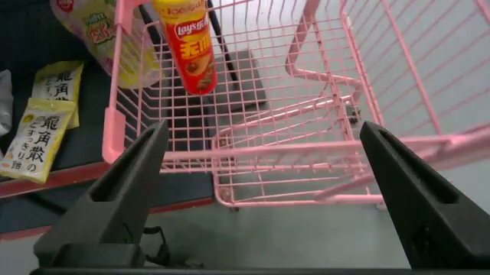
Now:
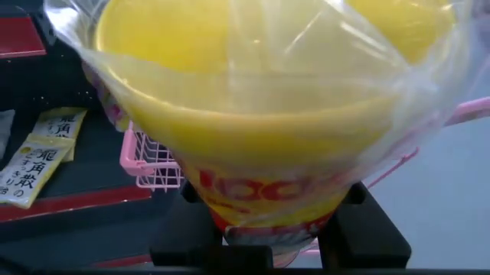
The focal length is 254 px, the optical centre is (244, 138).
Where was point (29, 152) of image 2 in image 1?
[32, 120]
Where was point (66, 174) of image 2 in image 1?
[75, 143]
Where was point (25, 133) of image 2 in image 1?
[25, 97]
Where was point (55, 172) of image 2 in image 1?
[62, 141]
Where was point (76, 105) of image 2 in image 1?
[71, 59]
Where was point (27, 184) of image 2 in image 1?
[37, 157]
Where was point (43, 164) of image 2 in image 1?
[48, 134]
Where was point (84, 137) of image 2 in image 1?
[86, 98]
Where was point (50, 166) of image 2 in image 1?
[56, 136]
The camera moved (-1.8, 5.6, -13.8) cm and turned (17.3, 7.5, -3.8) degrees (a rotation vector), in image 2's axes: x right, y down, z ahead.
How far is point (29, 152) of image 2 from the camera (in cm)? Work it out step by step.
In image 1: (32, 120)
Lens distortion: small
Without the rotation = (32, 120) rotated by (-17.3, -7.5, 3.8) degrees = (-37, 183)
Disparity in x = -37 - 29 = -66 px
Pixels from centre = -37 - 244 = -281 px
Depth = (focal length * move right - pixels from centre * move ahead) / disparity = (254 * (-1.8) - (-281) * (-13.8)) / (-66) = (-457.2 - 3877.8) / (-66) = -4335 / (-66) = 65.7 cm
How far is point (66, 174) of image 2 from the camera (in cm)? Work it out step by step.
In image 1: (75, 143)
Lens distortion: small
Without the rotation = (75, 143) rotated by (-17.3, -7.5, 3.8) degrees = (9, 213)
Disparity in x = 9 - 66 = -57 px
Pixels from centre = 9 - 244 = -235 px
Depth = (focal length * move right - pixels from centre * move ahead) / disparity = (254 * (-1.8) - (-235) * (-13.8)) / (-57) = (-457.2 - 3243) / (-57) = -3700.2 / (-57) = 64.9 cm
